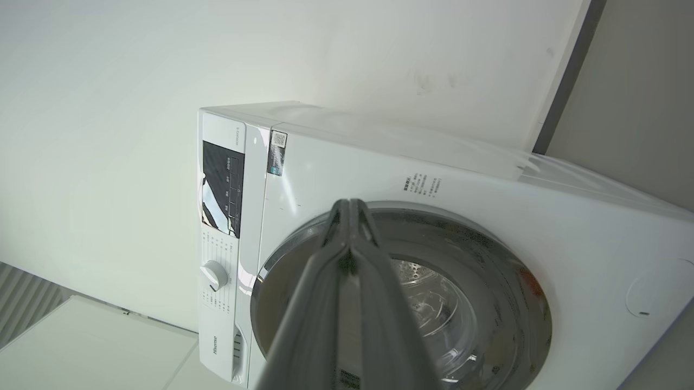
**Find the depth of the point at (x=548, y=279).
(a) 131.9 centimetres (b) 73.3 centimetres (c) 40.7 centimetres**
(c)

**What's the 3D distance the door located at (x=488, y=314) to the point at (x=66, y=128)?
(a) 171.0 centimetres (b) 284.6 centimetres**
(a)

**How long would a straight line from the point at (x=146, y=60) to the point at (x=157, y=87) be?
(a) 15.3 centimetres (b) 33.5 centimetres (c) 22.7 centimetres (d) 10.3 centimetres**
(d)

**I want to know how far the point at (x=66, y=128) is from the camera.
(a) 201.4 centimetres (b) 115.1 centimetres**
(b)

**camera to the point at (x=43, y=193) distance pls
(a) 50.9 centimetres (b) 81.2 centimetres (c) 129.6 centimetres**
(c)

**whats closer to the camera the door located at (x=488, y=314) or the point at (x=529, y=63)
(a) the point at (x=529, y=63) (b) the door located at (x=488, y=314)**
(b)

